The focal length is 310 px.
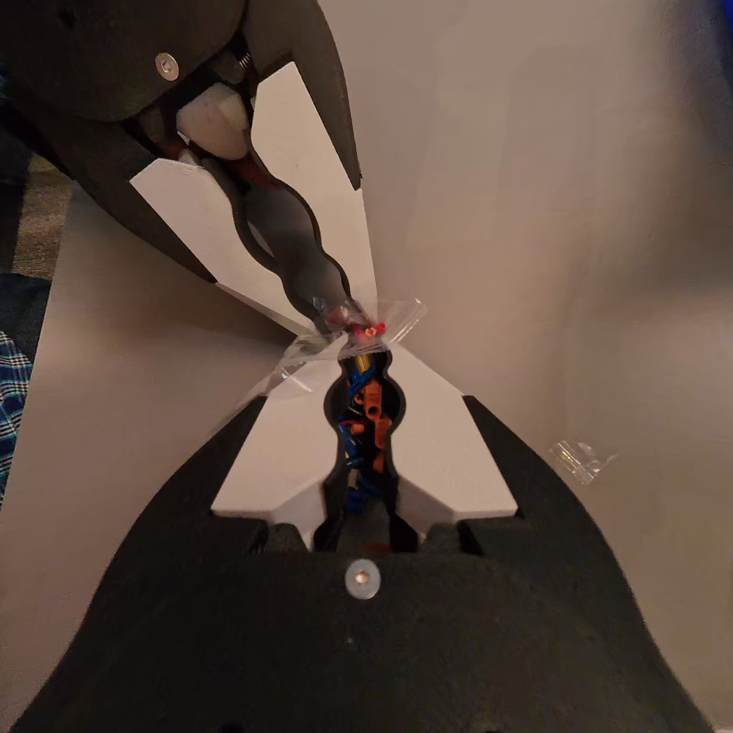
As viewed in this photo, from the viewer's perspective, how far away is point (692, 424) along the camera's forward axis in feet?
0.463

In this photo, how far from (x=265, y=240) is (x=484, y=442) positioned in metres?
0.169

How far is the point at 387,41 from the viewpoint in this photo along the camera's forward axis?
0.693 feet

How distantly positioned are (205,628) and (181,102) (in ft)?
0.470

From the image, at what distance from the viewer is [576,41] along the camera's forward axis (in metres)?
0.196

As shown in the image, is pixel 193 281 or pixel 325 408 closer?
pixel 325 408

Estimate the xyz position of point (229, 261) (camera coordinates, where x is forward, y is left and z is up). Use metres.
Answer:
(0.121, 0.054, 0.041)

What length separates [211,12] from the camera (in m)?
0.084

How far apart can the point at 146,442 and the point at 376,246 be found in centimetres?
16.6

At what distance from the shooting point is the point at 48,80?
0.085 meters

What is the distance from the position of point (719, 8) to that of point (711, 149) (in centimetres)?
10.7

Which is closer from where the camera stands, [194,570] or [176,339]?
[194,570]

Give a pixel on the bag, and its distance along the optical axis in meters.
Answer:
(400, 317), 0.154 meters

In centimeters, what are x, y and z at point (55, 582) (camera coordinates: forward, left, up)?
(15.2, 15.4, -10.7)

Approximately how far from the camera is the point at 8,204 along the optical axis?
3.578ft

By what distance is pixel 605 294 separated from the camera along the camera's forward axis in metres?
0.158

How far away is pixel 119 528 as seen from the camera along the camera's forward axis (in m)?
0.155

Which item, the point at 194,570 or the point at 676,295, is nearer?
the point at 194,570
